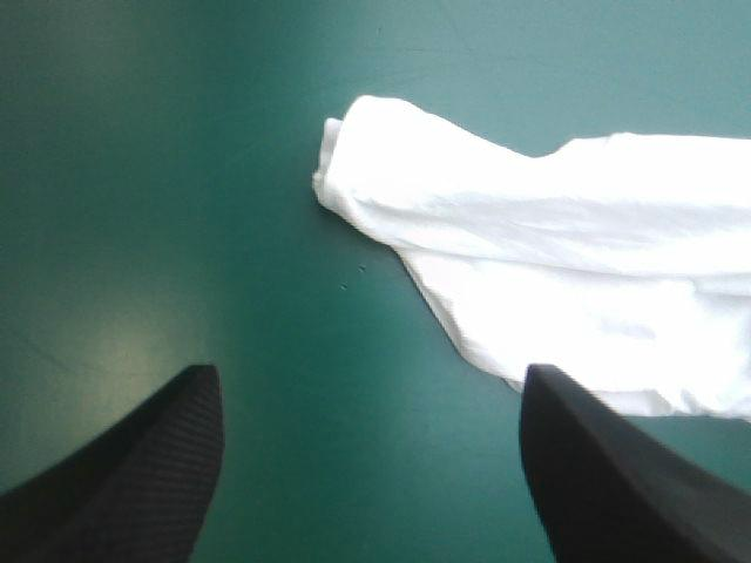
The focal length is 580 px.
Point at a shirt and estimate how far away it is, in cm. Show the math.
Location: (565, 223)
Edges: (521, 390), (548, 154)
Size in pixels = √((548 - 521)² + (390 - 154)²) = 238 px
Real size ≈ 12.3 cm
Distance from the camera = focal length × real size / size in pixels = 580 × 12.3 / 238 = 30.0 cm
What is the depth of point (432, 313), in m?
0.31
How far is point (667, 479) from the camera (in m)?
0.08
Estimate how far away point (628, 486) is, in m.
0.08
